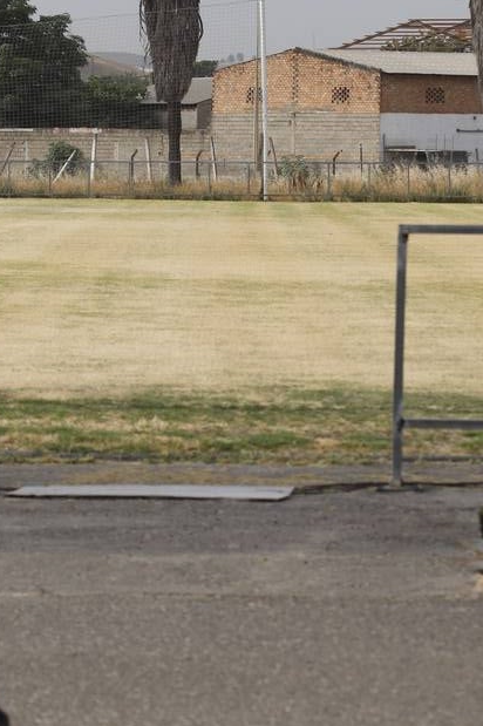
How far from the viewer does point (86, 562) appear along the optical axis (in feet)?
27.0

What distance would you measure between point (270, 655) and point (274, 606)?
77cm

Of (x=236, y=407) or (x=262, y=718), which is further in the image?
(x=236, y=407)

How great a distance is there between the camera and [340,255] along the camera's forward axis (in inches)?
1279

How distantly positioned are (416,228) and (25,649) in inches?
181

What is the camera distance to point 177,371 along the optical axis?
1614 cm

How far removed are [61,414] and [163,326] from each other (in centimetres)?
693

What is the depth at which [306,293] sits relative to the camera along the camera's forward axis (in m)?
24.7

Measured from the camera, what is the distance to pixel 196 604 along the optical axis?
745cm

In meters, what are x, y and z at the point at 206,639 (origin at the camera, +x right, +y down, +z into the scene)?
(-0.11, 0.85, 6.88)

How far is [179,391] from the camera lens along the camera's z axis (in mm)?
14738

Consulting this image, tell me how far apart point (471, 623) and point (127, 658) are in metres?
1.25

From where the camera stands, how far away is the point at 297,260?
31.1 metres

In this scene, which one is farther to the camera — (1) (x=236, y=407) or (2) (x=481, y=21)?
(2) (x=481, y=21)

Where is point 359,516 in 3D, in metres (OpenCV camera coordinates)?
(0.50, 0.65, 9.46)

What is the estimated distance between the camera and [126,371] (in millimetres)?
16135

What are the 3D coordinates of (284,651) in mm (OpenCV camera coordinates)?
(129, 871, 6745)

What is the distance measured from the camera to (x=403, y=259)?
1068cm

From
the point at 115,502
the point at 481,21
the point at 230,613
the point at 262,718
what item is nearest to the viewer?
the point at 262,718

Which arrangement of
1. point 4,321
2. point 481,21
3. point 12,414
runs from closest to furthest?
point 12,414 → point 4,321 → point 481,21

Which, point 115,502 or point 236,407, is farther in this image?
point 236,407

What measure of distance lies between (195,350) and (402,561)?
9.56 metres

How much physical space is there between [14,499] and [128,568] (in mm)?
1822
